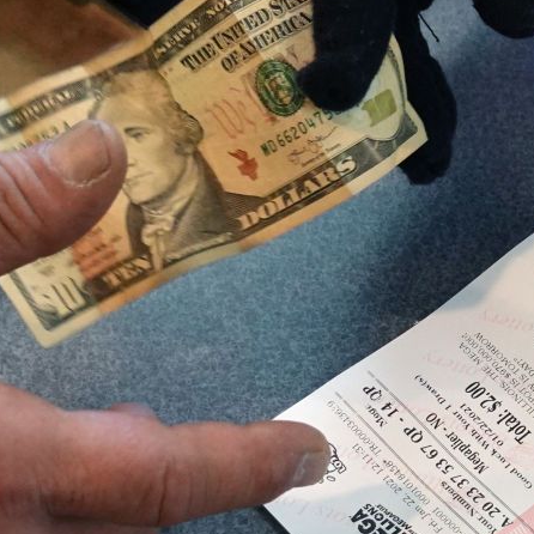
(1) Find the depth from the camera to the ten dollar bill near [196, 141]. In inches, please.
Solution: 14.1 inches
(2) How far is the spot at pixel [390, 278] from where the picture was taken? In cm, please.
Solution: 39.4 centimeters
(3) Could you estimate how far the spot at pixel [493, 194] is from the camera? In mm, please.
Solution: 408 millimeters
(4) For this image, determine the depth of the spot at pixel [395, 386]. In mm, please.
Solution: 375 millimeters
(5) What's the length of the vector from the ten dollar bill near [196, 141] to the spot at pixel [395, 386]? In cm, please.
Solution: 10.1 centimeters
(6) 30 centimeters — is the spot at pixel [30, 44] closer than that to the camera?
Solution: Nope
